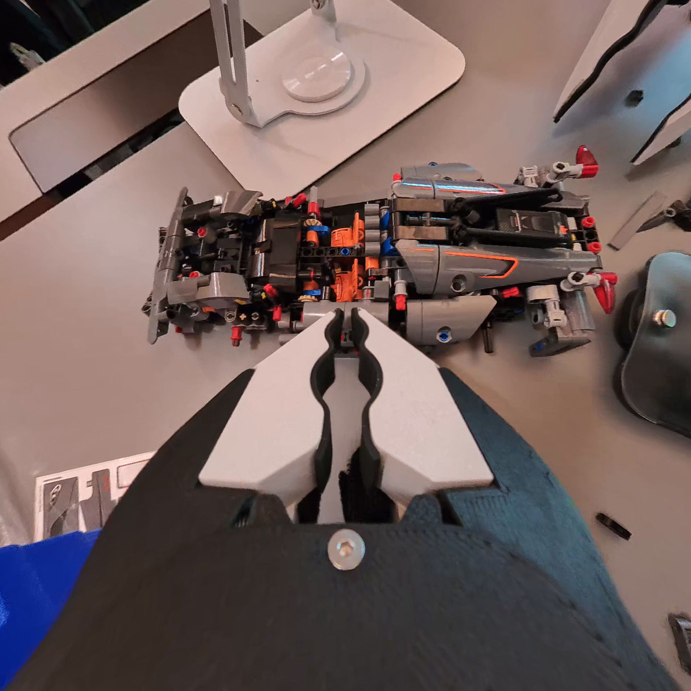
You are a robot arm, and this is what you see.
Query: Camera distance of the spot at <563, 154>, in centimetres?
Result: 22.7 centimetres
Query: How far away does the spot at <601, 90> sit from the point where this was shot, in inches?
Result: 9.4 inches
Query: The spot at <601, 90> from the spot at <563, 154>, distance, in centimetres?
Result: 7.4 centimetres
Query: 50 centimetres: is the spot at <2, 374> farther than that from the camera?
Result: no
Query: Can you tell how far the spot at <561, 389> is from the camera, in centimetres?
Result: 18.5 centimetres
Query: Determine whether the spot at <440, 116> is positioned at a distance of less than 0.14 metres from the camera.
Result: no
